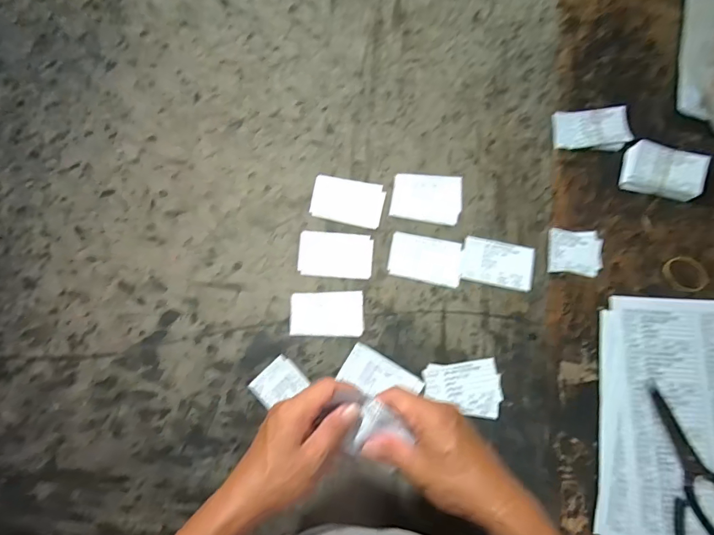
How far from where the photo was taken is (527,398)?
530 millimetres

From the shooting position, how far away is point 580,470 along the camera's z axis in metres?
0.511

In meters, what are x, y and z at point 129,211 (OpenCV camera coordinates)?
(-0.303, -0.075, 0.582)

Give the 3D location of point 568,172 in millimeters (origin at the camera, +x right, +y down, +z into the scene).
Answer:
(292, -131, 602)

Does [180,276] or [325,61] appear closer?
[180,276]

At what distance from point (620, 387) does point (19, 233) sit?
31.07 inches

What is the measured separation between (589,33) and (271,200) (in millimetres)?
532

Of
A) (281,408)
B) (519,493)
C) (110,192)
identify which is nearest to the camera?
(519,493)

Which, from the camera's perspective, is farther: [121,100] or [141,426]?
[121,100]

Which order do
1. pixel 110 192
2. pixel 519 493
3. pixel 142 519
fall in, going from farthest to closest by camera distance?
pixel 110 192
pixel 142 519
pixel 519 493

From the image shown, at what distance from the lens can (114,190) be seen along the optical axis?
1.928 ft

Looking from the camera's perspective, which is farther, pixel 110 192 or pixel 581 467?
pixel 110 192

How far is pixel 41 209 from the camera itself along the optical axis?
577mm

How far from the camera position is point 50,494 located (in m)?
0.499

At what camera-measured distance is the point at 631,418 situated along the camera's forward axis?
1.729ft

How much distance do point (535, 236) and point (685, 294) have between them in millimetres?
199

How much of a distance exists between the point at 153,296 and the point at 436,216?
0.382 metres

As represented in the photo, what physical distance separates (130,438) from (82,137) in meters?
0.406

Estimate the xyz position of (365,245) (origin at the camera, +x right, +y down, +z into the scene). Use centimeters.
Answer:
(1.1, -2.9, 57.7)

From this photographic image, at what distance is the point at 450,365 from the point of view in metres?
0.541

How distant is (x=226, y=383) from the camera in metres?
0.531

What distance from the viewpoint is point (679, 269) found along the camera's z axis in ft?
1.861

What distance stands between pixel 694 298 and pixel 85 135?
0.836 meters
